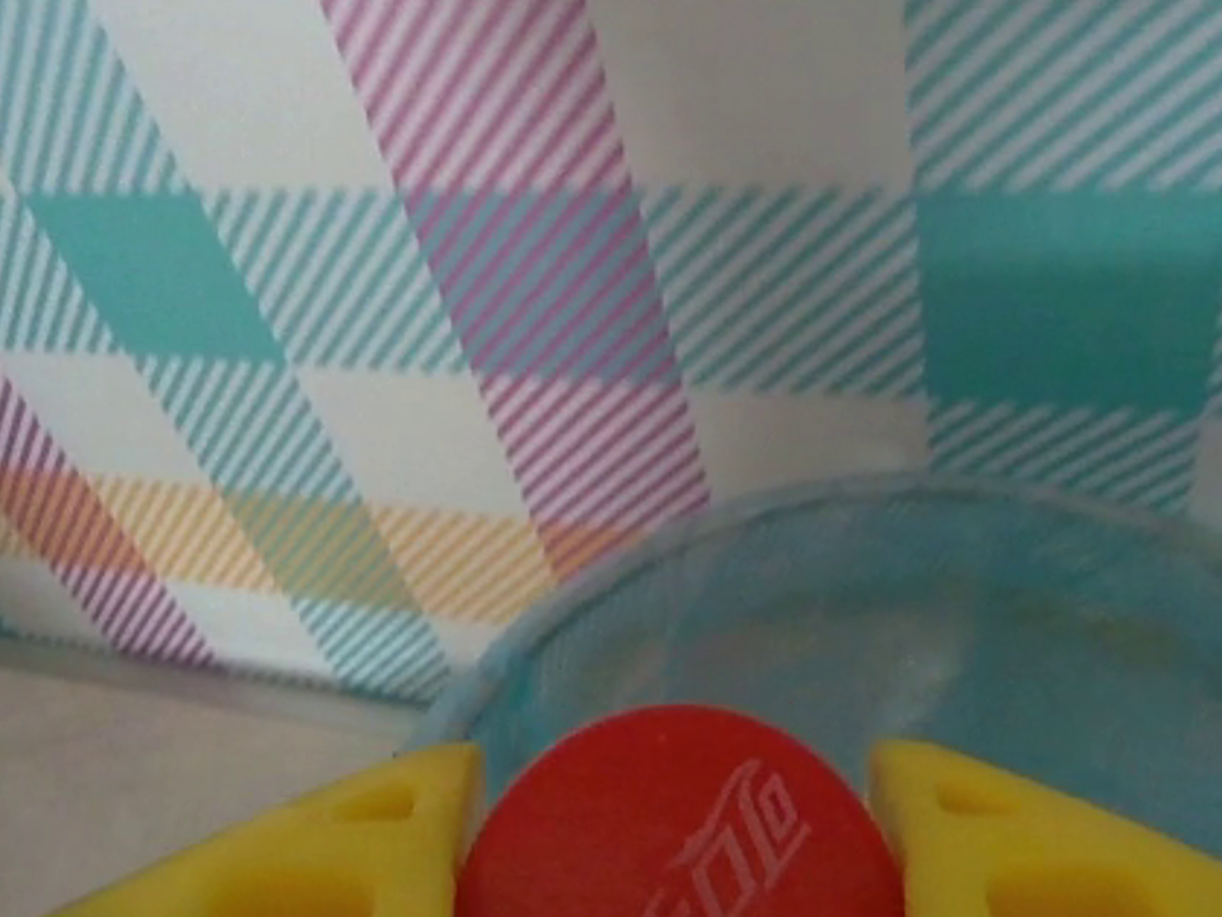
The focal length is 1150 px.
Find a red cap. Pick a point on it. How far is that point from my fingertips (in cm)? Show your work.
Where the fingertips would meet: pixel (676, 813), depth ≈ 9.3 cm
Red cap: pixel (679, 903), depth ≈ 7.1 cm
Forward = object depth - fingertip depth = 7.1 - 9.3 = -2.2 cm
Right of the fingertips ≈ 0.0 cm
Down from the fingertips ≈ -0.3 cm
Total distance = √(forward² + right² + down²) = √((-2.2)² + 0.0² + (-0.3)²) = 2.2 cm
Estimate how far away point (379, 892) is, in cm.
6.9
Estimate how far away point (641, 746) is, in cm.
7.8
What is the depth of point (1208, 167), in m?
0.306
